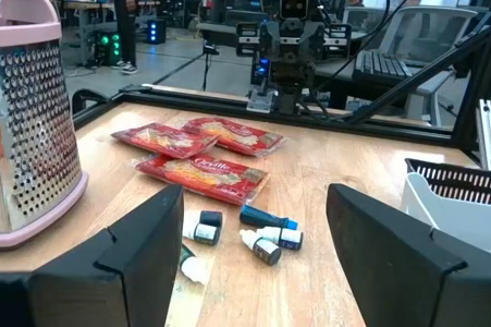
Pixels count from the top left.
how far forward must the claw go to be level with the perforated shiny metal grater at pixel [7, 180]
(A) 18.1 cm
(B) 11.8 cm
A
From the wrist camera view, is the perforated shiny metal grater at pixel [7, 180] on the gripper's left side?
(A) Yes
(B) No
A
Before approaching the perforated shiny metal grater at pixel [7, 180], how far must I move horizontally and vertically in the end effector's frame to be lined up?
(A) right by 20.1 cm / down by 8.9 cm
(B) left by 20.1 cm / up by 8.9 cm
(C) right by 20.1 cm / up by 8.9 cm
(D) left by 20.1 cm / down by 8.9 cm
D
